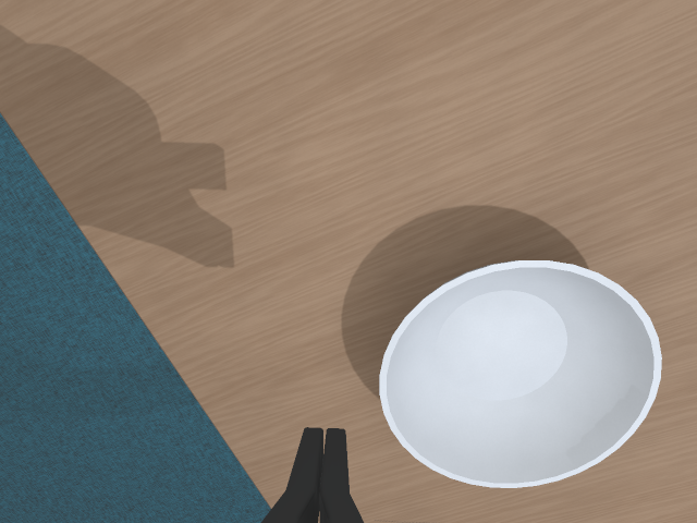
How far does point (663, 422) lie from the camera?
0.841 feet

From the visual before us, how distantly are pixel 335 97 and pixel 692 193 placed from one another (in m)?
0.154

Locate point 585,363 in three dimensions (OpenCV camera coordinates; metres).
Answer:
(0.111, 0.048, 0.234)

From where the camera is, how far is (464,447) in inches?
9.55

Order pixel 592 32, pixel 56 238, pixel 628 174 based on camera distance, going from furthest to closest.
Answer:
pixel 56 238 > pixel 628 174 > pixel 592 32

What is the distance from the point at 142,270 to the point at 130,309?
117.9 centimetres

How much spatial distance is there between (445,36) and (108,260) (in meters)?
0.179

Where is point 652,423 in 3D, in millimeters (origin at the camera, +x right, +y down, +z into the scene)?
(157, 83, 257)

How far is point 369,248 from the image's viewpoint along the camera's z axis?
0.743ft

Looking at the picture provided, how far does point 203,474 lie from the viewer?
1527 millimetres

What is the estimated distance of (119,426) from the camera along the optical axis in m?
1.468

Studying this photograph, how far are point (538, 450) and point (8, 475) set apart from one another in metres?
1.860

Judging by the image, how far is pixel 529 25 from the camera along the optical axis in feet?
0.616

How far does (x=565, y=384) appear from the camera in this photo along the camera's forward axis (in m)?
0.241

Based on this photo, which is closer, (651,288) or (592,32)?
(592,32)

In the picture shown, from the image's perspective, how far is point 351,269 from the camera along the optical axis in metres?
0.231

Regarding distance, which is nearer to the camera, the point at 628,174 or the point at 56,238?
the point at 628,174
